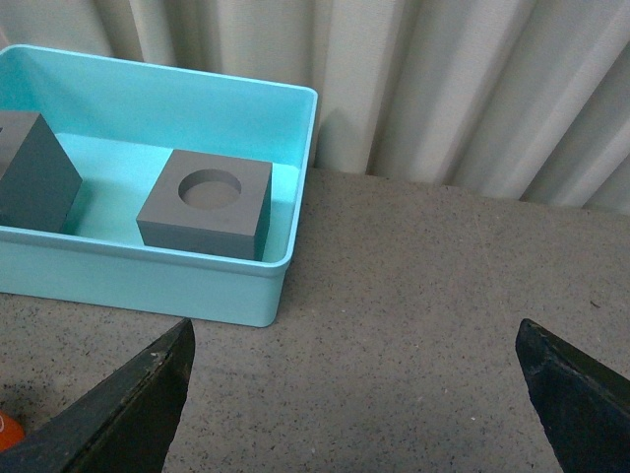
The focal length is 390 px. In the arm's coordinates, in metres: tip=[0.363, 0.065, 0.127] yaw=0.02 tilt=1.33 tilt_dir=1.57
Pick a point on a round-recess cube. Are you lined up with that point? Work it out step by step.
Round-recess cube: pixel (205, 203)
Going straight down, the gripper lands: below the image
Gap right in the image ≈ -0.091 m
Gap up in the image ≈ 0.198 m
Image right, in the arm's axes = (cos(yaw), sin(yaw)) = (cos(0.02), sin(0.02)) = (1.000, 0.020)
Image up, in the arm's axes = (-sin(yaw), cos(yaw)) = (-0.020, 1.000)
Move = gap right · image right + gap up · image up = -0.091 · (1.000, 0.020) + 0.198 · (-0.020, 1.000) = (-0.095, 0.196) m
New position = tip + move = (0.363, 0.065) + (-0.095, 0.196) = (0.268, 0.261) m
Distance to move = √((-0.095)² + 0.196²) = 0.218 m
Lined up (within 0.02 m)? 0.218 ≥ 0.02, so no
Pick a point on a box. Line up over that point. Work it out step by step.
Box: pixel (157, 281)
Going straight down, the gripper lands: below the image
Gap right in the image ≈ -0.112 m
Gap up in the image ≈ 0.124 m
Image right, in the arm's axes = (cos(yaw), sin(yaw)) = (cos(0.02), sin(0.02)) = (1.000, 0.020)
Image up, in the arm's axes = (-sin(yaw), cos(yaw)) = (-0.020, 1.000)
Move = gap right · image right + gap up · image up = -0.112 · (1.000, 0.020) + 0.124 · (-0.020, 1.000) = (-0.114, 0.122) m
New position = tip + move = (0.363, 0.065) + (-0.114, 0.122) = (0.249, 0.187) m
Distance to move = √((-0.114)² + 0.122²) = 0.167 m
Lined up before the move (within 0.02 m)? 0.167 ≥ 0.02, so no
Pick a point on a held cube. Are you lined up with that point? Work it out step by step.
Held cube: pixel (34, 181)
Going straight down, the gripper lands: below the image
Gap right in the image ≈ -0.230 m
Gap up in the image ≈ 0.205 m
Image right, in the arm's axes = (cos(yaw), sin(yaw)) = (cos(0.02), sin(0.02)) = (1.000, 0.020)
Image up, in the arm's axes = (-sin(yaw), cos(yaw)) = (-0.020, 1.000)
Move = gap right · image right + gap up · image up = -0.230 · (1.000, 0.020) + 0.205 · (-0.020, 1.000) = (-0.234, 0.200) m
New position = tip + move = (0.363, 0.065) + (-0.234, 0.200) = (0.129, 0.265) m
Distance to move = √((-0.234)² + 0.200²) = 0.308 m
Lined up (within 0.02 m)? 0.308 ≥ 0.02, so no
